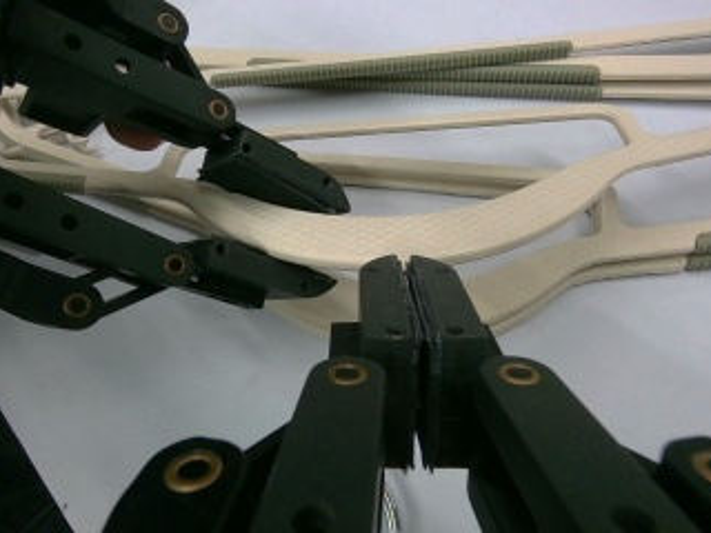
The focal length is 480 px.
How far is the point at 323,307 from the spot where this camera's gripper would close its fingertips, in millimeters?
56

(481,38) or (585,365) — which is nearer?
(585,365)

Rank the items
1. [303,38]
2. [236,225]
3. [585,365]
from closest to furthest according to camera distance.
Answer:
[236,225] < [585,365] < [303,38]

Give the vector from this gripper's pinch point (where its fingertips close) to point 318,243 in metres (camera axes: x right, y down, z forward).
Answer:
(-0.018, -0.012, -0.003)

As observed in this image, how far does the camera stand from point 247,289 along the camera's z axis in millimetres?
133

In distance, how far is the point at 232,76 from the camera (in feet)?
0.72

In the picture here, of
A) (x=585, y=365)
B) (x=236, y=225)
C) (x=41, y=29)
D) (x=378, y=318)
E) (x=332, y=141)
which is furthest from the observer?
(x=332, y=141)

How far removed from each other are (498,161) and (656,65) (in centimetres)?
7.4

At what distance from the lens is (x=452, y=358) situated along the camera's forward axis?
7.2cm

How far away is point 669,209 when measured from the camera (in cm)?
17.0

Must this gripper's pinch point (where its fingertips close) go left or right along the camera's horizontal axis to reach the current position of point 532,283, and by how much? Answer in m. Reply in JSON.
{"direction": "right", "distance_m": 0.047}

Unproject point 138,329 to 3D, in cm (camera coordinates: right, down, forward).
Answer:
(-8.0, 2.3, 17.8)

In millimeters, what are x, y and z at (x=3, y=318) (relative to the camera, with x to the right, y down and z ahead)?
(-137, 20, 188)

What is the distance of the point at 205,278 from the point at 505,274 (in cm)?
9.4

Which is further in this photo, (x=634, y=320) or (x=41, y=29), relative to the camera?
(x=634, y=320)

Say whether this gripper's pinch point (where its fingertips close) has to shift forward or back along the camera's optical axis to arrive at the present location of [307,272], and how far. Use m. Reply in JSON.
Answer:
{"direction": "forward", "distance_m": 0.025}

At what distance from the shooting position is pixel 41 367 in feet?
0.58

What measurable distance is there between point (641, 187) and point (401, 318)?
143mm

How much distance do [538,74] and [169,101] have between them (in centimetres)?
14.9

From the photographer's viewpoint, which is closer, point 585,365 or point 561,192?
point 561,192

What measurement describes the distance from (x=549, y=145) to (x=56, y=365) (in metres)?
0.20

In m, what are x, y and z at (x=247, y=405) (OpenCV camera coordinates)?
(-0.036, 0.046, 0.160)

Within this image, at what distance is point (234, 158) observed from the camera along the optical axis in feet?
0.40

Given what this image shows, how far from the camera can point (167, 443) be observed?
15.9 centimetres

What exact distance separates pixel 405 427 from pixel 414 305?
0.80 inches

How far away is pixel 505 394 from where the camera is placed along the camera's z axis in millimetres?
63

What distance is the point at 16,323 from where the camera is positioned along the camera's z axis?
18.7 centimetres
